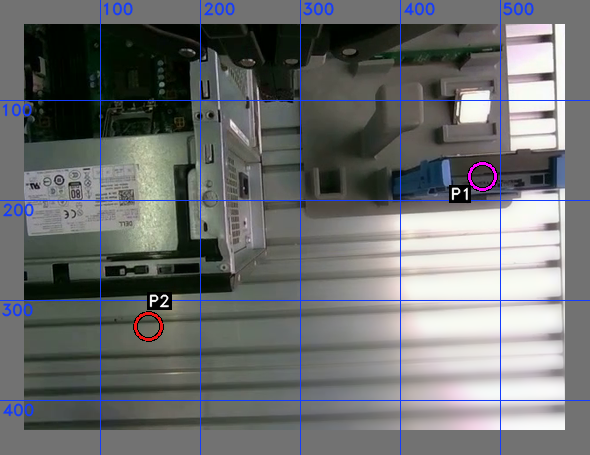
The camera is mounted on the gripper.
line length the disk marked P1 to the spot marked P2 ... 36.1 cm
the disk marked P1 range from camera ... 21.7 cm
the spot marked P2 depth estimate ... 39.0 cm
